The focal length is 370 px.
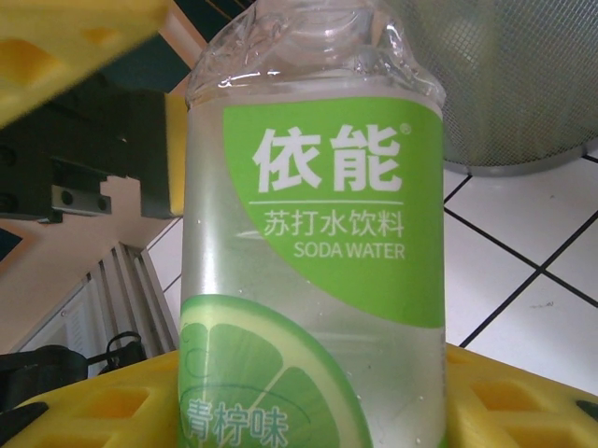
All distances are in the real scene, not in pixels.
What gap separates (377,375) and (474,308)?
0.26 m

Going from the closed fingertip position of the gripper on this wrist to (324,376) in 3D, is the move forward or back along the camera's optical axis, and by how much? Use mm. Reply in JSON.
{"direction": "back", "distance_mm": 32}

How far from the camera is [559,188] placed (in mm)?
296

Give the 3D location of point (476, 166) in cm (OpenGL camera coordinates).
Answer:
(15.9, 5.5, -32.8)

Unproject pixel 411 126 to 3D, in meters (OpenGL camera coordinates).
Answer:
(0.020, 0.018, -0.066)

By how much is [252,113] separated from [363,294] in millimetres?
39

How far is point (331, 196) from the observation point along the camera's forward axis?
6.4 cm

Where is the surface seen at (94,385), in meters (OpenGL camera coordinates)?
(-0.039, -0.030, -0.069)

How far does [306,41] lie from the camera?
0.07 m

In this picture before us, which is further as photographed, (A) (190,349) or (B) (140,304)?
(B) (140,304)

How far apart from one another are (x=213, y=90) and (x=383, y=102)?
3.3cm

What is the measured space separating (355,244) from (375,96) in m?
0.03

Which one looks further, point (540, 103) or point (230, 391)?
point (540, 103)

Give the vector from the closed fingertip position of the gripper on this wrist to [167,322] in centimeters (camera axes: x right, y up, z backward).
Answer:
(-16.3, -8.2, -35.8)

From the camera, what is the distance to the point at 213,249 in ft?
0.22

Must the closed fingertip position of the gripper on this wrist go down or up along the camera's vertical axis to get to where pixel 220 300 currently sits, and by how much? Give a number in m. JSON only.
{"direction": "up", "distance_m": 0.022}

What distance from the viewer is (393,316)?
6.2cm

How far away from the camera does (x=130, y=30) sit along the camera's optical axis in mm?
69

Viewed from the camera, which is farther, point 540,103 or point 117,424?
point 540,103

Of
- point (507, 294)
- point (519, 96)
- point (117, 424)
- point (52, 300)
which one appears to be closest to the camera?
point (117, 424)

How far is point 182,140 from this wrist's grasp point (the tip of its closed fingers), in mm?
123

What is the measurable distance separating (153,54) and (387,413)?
21.99 inches

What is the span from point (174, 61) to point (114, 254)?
1.045 ft

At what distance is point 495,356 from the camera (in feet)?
0.85

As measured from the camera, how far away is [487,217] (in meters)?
0.31

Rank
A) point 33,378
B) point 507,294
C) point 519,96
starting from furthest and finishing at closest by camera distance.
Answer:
point 33,378 → point 507,294 → point 519,96

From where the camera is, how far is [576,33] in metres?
0.21
